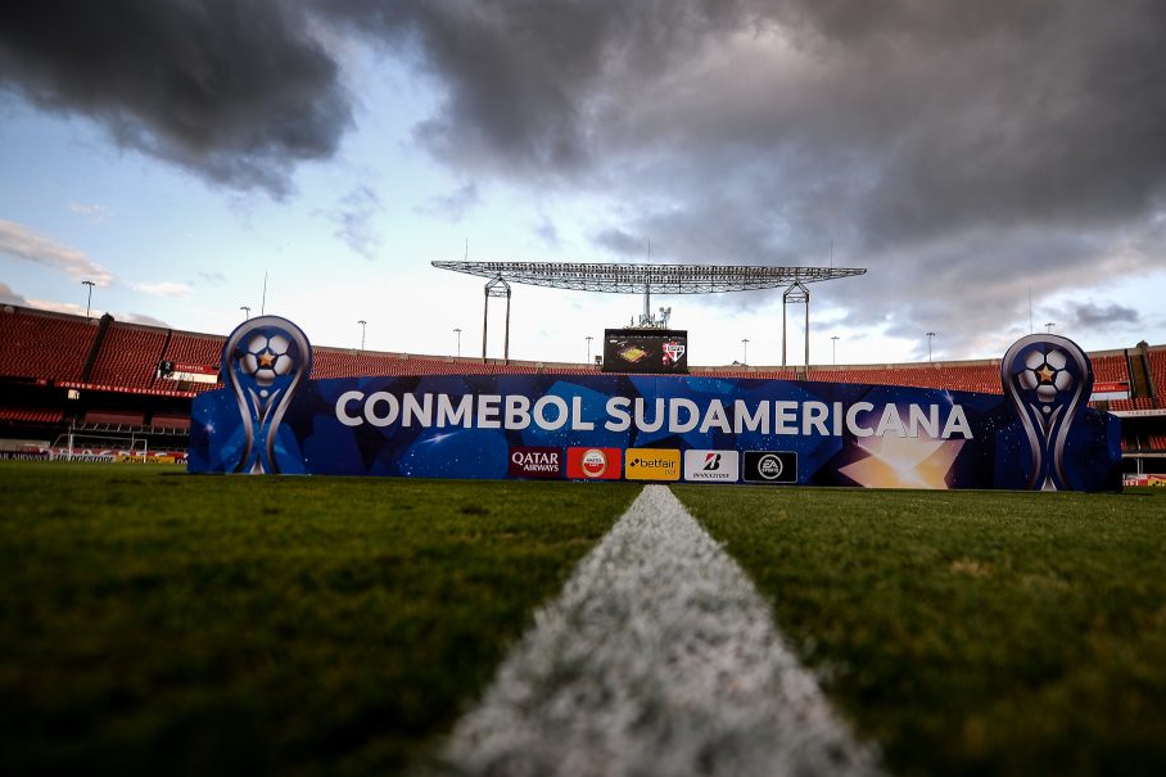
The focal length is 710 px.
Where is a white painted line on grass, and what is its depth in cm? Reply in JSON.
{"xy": [652, 731], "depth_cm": 22.7}
